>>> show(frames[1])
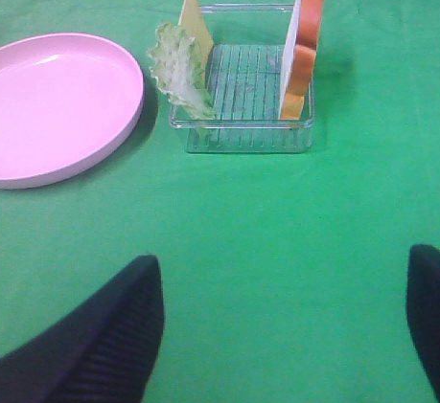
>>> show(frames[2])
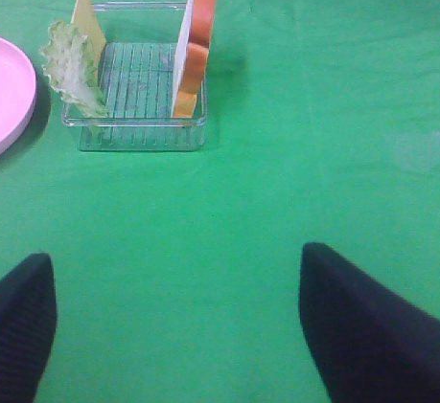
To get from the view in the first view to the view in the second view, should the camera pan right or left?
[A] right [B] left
A

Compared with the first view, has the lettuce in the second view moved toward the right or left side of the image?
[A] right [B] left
B

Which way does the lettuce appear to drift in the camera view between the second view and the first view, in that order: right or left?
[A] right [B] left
A

